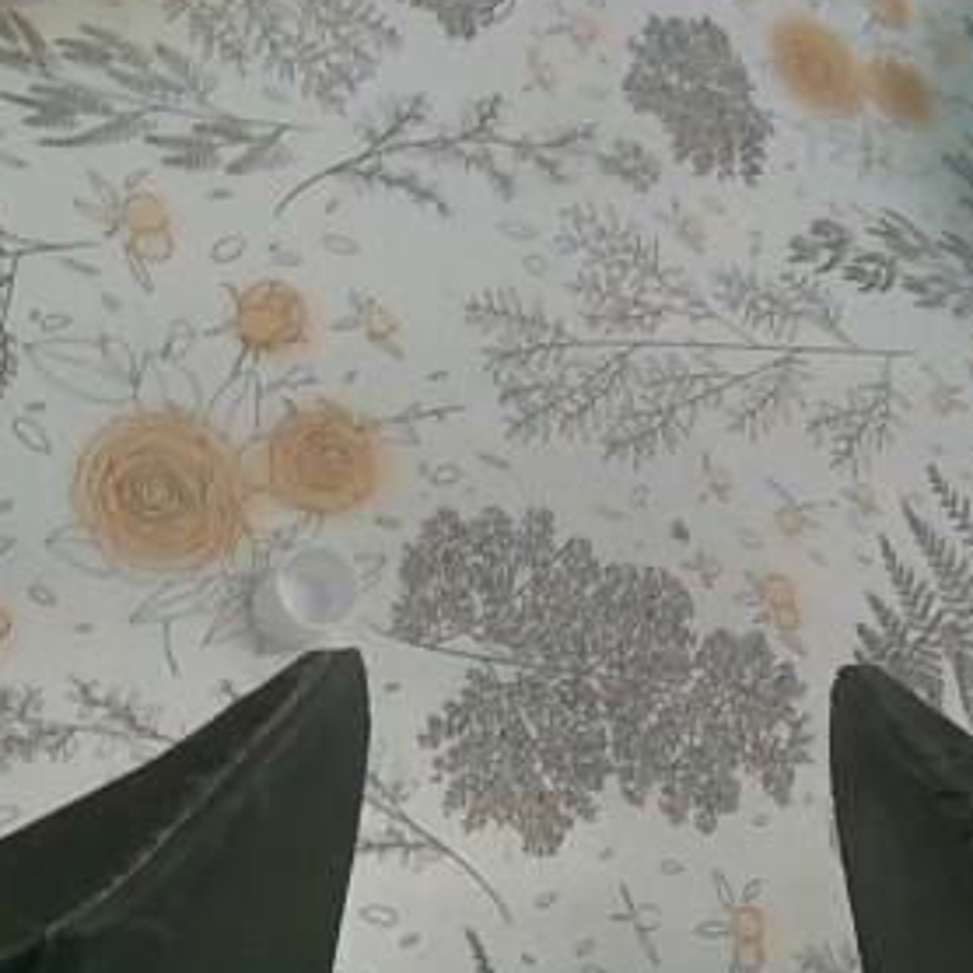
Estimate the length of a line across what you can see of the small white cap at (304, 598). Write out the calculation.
True size ≈ 2.7 cm
Edges: (259, 633), (351, 563)
Size in the image = √((351 − 259)² + (633 − 563)²) = 116 px
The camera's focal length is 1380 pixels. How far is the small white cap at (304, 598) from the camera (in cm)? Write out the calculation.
Distance = focal length × true size / size in the image = 1380 × 2.7 / 116 = 32.1 cm
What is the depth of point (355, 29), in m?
0.386
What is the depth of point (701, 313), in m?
0.423
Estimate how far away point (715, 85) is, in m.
0.456
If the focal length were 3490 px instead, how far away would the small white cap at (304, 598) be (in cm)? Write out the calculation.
Distance = focal length × true size / size in the image = 3490 × 2.7 / 116 = 81.2 cm
